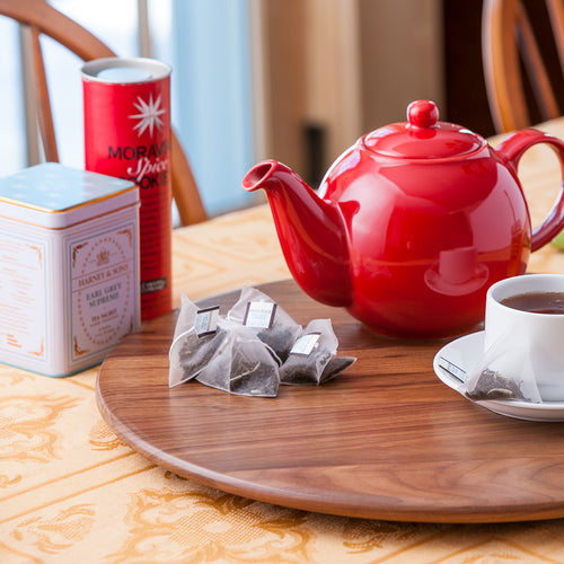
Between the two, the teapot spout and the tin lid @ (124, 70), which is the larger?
The teapot spout.
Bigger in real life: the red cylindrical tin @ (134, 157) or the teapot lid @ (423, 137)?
The red cylindrical tin.
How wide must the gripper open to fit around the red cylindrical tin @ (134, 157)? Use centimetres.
About 6.7cm.
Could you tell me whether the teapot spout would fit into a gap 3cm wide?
No.
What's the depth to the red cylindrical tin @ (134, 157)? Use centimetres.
About 120.6cm.
